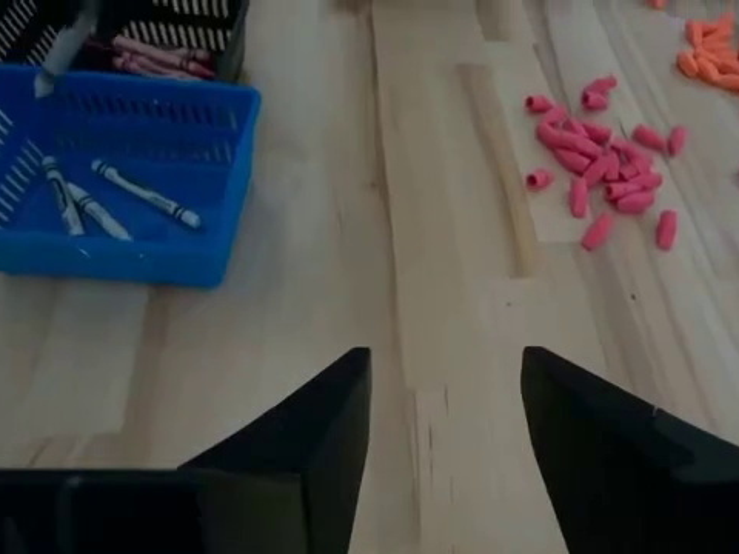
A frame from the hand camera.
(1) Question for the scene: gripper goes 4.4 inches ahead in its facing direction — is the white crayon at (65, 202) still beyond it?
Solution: Yes.
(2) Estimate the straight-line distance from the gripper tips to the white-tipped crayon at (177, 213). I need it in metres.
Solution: It measures 0.240 metres.
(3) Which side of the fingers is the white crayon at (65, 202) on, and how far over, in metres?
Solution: 0.209 metres left, more or less.
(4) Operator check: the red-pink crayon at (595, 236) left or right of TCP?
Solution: That's right.
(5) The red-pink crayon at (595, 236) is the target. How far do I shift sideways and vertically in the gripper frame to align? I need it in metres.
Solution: Go 0.111 metres right and 0.031 metres down.
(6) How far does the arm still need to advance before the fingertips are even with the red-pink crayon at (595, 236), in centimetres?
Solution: 21.3 centimetres more.
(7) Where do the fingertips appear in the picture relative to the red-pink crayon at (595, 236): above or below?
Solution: The fingertips appear below the red-pink crayon at (595, 236) in the picture.
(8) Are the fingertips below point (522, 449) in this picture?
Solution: No.
